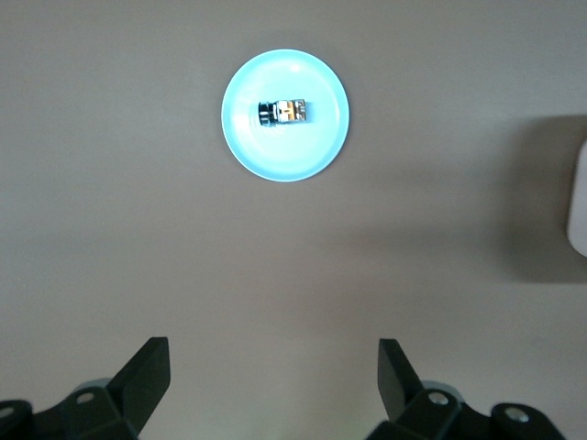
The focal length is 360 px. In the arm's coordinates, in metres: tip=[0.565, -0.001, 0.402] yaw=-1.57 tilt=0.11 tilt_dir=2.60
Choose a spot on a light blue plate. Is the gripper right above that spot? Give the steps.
Light blue plate: at (286, 151)
Spot straight below the gripper: (304, 215)
Error right in the image ~ -0.025 m
Error up in the image ~ 0.100 m
Image right, in the arm's axes = (cos(yaw), sin(yaw)) = (cos(-1.57), sin(-1.57)) = (0.001, -1.000)
Image up, in the arm's axes = (-sin(yaw), cos(yaw)) = (1.000, 0.001)
Move = error right * image right + error up * image up = -0.025 * (0.001, -1.000) + 0.100 * (1.000, 0.001) = (0.100, 0.025) m
Goal = tip + move = (0.565, -0.001) + (0.100, 0.025) = (0.665, 0.024) m
Distance to move = sqrt(0.100**2 + 0.025**2) = 0.103 m
Lined up (within 0.02 m)? 0.103 >= 0.02, so no
